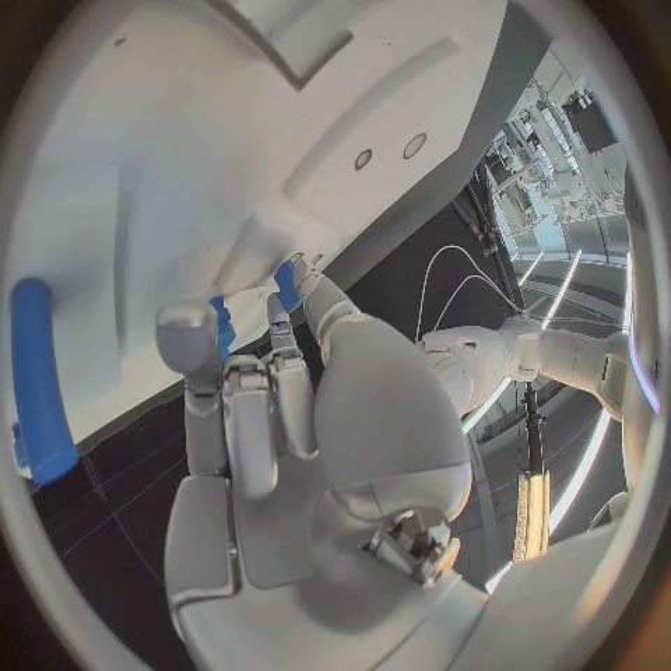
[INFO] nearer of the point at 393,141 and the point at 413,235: point at 393,141
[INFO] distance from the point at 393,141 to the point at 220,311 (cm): 14.8
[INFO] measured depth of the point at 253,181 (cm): 6.8
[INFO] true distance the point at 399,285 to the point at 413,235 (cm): 14.9
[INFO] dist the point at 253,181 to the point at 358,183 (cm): 7.5
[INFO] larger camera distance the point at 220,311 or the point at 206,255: point at 220,311
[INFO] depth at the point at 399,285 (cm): 62.8
